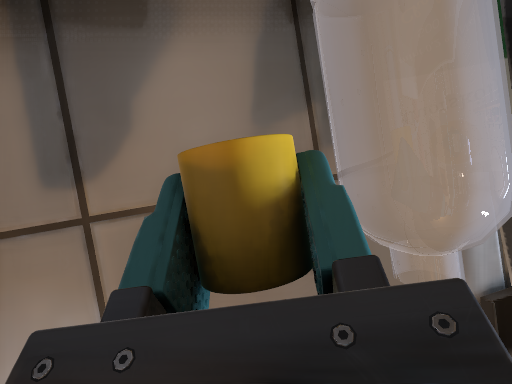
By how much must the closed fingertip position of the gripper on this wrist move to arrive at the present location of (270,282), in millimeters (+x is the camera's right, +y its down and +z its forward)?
(6, 25, -37)

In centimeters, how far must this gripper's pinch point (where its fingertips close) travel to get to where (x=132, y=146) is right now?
9.5

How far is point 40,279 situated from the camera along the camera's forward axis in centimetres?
17.4

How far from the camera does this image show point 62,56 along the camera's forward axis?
0.581 feet

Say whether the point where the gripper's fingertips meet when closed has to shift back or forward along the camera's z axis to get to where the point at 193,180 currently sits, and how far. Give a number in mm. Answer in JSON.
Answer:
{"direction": "back", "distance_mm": 34}

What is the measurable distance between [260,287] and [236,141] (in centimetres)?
4.4

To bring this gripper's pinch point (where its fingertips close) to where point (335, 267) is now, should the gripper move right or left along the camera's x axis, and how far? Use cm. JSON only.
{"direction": "right", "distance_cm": 2.1}

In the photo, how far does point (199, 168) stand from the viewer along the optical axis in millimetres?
95

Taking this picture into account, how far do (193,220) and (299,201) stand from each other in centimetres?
3.5

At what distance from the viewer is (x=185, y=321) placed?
0.218ft

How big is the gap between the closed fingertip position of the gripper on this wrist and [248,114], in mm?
90

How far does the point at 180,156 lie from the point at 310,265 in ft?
0.182

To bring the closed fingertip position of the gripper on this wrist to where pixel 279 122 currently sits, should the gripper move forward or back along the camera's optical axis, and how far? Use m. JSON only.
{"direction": "forward", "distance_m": 0.078}

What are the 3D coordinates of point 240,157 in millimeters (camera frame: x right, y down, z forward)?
(-5, -10, 92)

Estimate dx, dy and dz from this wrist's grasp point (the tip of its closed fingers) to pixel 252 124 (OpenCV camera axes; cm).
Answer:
(0.0, -4.6, 7.3)

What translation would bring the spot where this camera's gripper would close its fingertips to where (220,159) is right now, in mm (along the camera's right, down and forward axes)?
(-8, -12, -39)

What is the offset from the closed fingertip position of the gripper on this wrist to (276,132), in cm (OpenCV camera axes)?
(1.6, -4.2, 7.7)

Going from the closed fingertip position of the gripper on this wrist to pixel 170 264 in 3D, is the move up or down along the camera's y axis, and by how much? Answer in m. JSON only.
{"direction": "down", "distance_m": 0.018}

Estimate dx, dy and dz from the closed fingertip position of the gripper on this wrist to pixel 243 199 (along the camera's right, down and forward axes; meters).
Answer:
(-0.002, 0.000, -0.039)

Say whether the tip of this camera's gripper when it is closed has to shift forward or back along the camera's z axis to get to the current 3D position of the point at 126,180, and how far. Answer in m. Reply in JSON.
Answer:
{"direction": "forward", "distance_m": 0.054}
